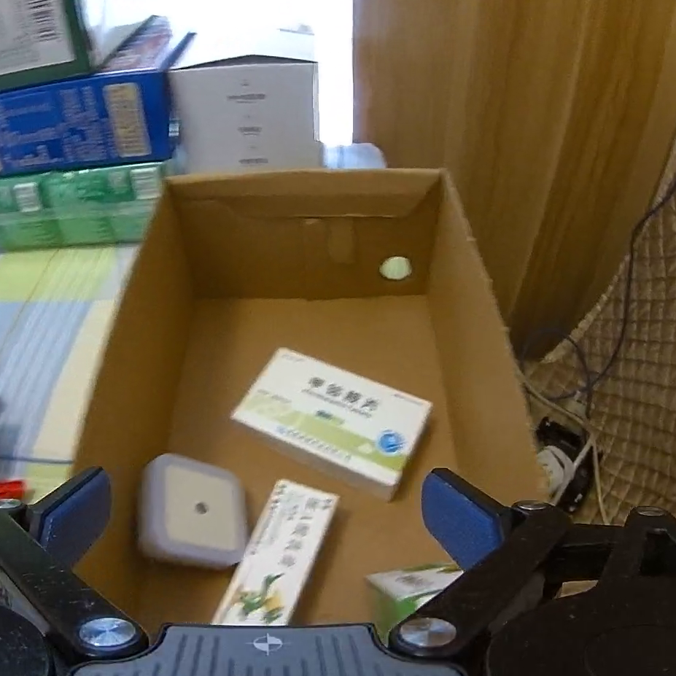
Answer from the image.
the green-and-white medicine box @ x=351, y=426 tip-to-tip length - 12.1 centimeters
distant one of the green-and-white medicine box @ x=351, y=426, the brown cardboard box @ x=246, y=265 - The brown cardboard box
